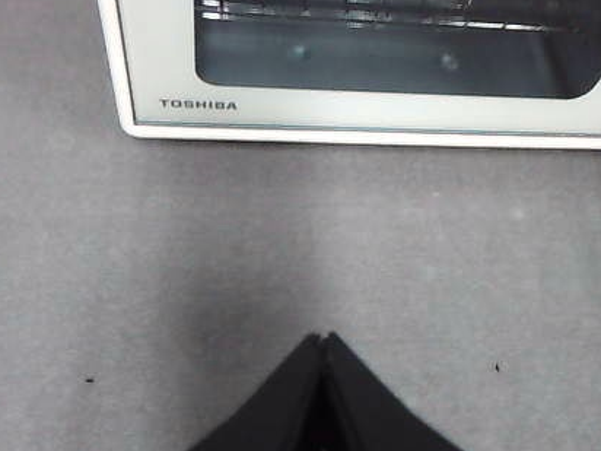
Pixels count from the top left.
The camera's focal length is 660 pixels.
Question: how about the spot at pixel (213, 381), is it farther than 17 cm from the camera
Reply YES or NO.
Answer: YES

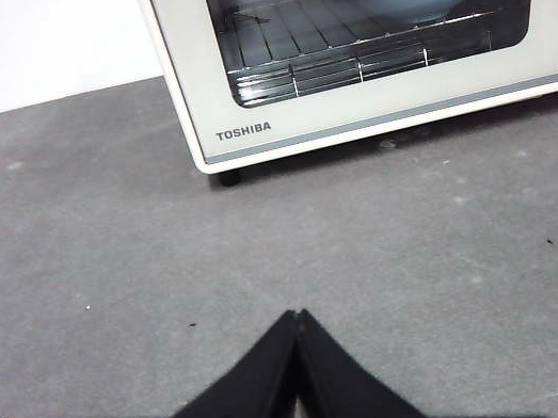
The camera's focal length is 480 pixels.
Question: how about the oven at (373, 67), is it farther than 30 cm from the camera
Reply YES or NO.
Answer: YES

